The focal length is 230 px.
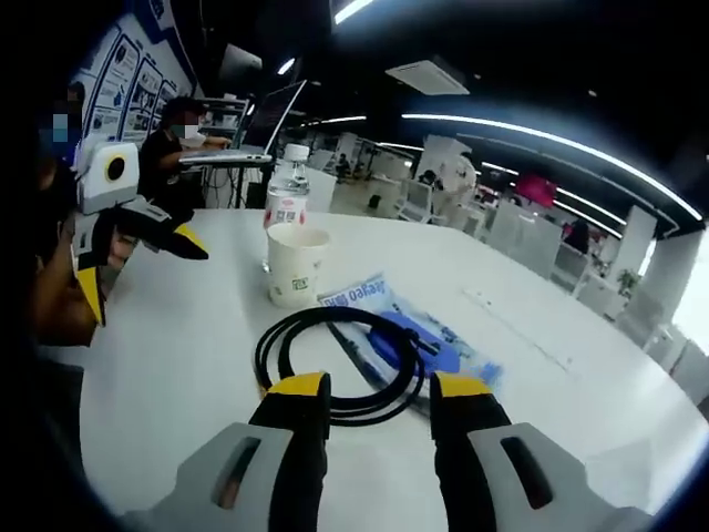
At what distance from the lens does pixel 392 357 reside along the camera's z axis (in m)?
0.215

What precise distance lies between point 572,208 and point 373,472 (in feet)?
18.757

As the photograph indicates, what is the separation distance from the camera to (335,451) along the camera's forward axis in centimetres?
12.8

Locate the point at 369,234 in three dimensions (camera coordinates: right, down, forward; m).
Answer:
(-0.024, -0.093, 0.608)

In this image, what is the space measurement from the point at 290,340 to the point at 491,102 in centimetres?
417.5

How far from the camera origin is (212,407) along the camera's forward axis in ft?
0.396

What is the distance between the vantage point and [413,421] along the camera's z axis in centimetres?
16.7

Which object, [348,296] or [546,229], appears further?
[546,229]

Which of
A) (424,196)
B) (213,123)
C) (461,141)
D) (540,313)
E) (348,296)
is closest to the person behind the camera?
(348,296)

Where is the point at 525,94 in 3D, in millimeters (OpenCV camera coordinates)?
(1996, -2385, 2048)

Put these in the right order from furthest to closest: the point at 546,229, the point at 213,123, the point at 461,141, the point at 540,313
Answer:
the point at 461,141 → the point at 213,123 → the point at 546,229 → the point at 540,313

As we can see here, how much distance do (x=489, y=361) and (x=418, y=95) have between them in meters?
4.766

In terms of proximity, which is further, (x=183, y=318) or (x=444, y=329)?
(x=444, y=329)

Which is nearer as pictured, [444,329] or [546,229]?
[444,329]

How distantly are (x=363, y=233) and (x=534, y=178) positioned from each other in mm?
3181

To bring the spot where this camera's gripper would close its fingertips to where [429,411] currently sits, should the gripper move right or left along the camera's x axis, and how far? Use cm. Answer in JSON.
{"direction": "right", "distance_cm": 3.2}

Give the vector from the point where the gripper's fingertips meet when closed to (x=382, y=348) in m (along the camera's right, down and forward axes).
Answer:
(-0.007, 0.022, 0.096)

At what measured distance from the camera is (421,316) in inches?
11.87

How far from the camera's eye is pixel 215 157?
424 mm

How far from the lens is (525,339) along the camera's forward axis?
1.090ft

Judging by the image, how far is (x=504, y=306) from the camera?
432 mm

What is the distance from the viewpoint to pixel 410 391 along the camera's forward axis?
182 millimetres

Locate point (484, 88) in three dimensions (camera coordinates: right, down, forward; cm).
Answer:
(155.0, -266.6, 241.4)

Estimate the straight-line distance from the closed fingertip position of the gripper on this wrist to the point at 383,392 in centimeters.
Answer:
6.0

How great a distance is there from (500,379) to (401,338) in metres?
0.114

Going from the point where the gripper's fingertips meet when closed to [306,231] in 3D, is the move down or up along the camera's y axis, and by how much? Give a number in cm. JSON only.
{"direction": "up", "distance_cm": 10.2}

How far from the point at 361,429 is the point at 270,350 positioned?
0.360ft
